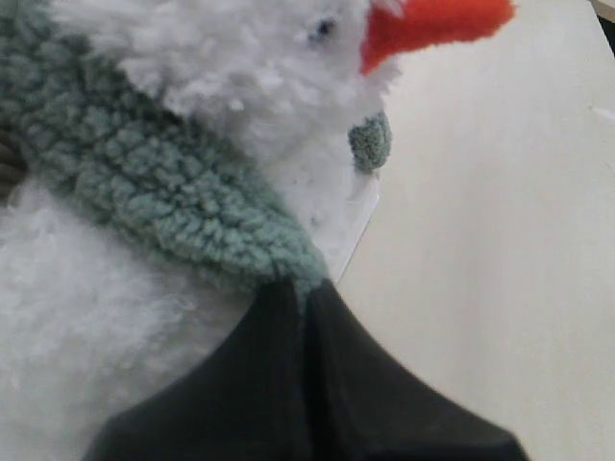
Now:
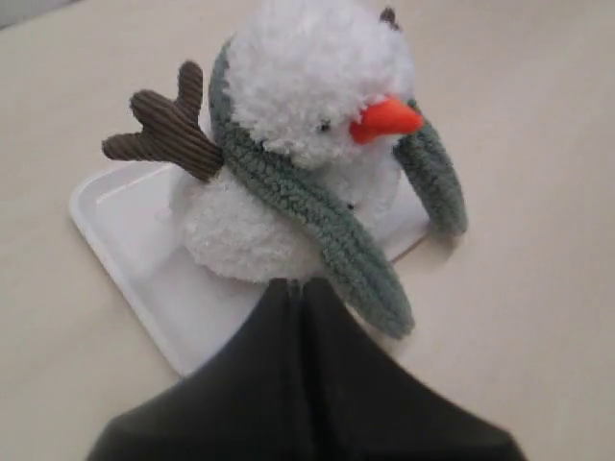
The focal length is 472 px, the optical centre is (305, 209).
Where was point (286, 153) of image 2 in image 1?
[233, 110]
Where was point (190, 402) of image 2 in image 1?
on the gripper
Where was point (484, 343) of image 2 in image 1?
[503, 393]
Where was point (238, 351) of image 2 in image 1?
on the gripper
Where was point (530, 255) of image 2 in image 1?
[494, 251]
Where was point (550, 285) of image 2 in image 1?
[529, 286]
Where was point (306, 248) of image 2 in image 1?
hidden
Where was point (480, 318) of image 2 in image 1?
[483, 356]
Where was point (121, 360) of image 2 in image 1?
out of view
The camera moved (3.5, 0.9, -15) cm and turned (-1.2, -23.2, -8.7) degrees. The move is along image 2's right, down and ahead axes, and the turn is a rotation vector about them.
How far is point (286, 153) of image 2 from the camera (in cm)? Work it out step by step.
Match in image 1: (233, 110)
Lens distortion: small
Corrected for the turn = (233, 110) rotated by (1.2, 23.2, 8.7) degrees = (444, 102)
Parallax in x = 444 - 286 = 158 px
Pixels from centre = 444 - 305 = 139 px
Depth = (focal length * move right - pixels from centre * move ahead) / parallax = (472 * 3.5 - 139 * (-15)) / 158 = (1652 - (-2085)) / 158 = 3737 / 158 = 23.7 cm
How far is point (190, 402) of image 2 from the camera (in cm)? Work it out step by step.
Match in image 1: it moves with the camera, so can't triangulate
Depth by eye ≈ 6.2 cm
